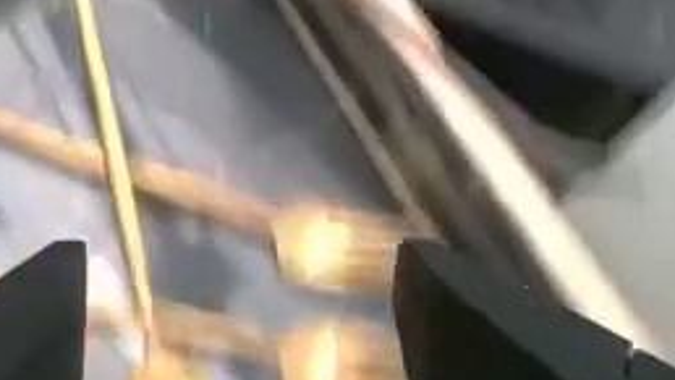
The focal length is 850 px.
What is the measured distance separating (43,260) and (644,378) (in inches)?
2.39

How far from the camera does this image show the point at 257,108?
32.6 centimetres

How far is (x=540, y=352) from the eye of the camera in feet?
0.266

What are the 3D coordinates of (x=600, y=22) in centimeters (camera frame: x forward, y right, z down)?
(72.6, 20.3, -13.5)

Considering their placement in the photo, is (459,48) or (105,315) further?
(459,48)

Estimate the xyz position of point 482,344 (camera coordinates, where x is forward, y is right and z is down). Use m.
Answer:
(0.090, 0.014, 0.015)

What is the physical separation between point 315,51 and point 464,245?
0.095 m

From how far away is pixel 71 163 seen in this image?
302 mm

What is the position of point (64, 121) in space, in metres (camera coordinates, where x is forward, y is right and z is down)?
(0.309, -0.103, -0.025)

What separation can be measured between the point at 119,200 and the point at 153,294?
0.037 meters

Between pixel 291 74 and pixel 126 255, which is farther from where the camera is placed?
pixel 291 74

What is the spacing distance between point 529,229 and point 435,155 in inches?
1.58

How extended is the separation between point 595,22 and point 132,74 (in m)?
0.497

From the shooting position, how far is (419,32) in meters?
0.334

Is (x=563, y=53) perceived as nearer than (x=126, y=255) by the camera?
No

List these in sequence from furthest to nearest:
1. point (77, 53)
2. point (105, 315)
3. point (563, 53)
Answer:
point (563, 53) > point (77, 53) > point (105, 315)

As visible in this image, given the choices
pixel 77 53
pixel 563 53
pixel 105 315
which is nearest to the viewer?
pixel 105 315

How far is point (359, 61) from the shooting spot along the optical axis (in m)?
0.332

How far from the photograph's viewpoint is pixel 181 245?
0.978 feet

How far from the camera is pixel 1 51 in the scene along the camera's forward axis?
0.317 metres

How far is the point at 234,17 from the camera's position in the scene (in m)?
0.344

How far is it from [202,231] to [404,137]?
8.1 cm

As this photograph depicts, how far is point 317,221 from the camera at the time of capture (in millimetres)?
309
